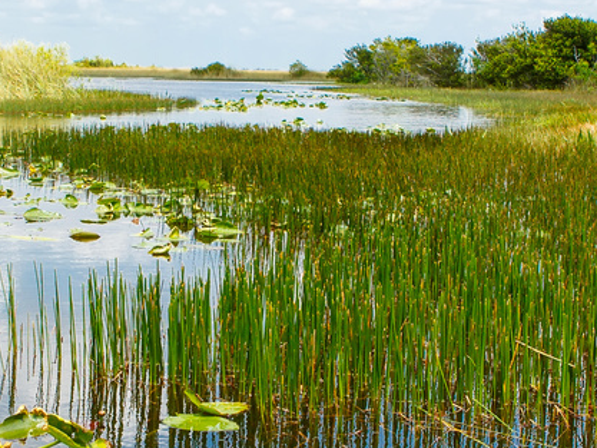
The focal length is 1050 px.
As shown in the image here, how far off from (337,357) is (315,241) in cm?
304

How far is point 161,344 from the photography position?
4065 mm

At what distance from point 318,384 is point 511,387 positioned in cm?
69

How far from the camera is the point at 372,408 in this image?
3.74 meters

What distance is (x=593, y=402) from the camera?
3.75 metres

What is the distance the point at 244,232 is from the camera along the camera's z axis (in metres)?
7.61

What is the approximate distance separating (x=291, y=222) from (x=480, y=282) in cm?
317

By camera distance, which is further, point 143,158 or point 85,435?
point 143,158

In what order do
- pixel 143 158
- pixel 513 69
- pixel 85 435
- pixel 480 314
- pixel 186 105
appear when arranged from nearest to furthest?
pixel 85 435 → pixel 480 314 → pixel 143 158 → pixel 186 105 → pixel 513 69

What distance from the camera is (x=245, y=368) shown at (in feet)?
12.6

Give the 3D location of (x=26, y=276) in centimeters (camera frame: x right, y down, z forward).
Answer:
(-161, 31, 611)

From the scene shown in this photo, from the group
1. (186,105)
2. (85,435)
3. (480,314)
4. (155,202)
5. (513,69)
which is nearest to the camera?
(85,435)

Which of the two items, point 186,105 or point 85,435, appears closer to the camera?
point 85,435

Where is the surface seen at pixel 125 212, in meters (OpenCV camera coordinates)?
(-1.47, -0.10, 8.81)

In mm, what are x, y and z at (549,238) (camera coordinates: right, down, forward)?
(1390, 79, 6048)

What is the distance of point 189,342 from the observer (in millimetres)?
3996

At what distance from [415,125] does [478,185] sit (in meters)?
11.0

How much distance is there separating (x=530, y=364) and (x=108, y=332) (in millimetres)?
1715

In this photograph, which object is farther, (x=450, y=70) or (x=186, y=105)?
(x=450, y=70)

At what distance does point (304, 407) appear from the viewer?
12.2 feet

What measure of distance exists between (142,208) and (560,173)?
3.68 metres

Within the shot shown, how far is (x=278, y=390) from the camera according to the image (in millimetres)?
3760

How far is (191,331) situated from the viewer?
4.03 m
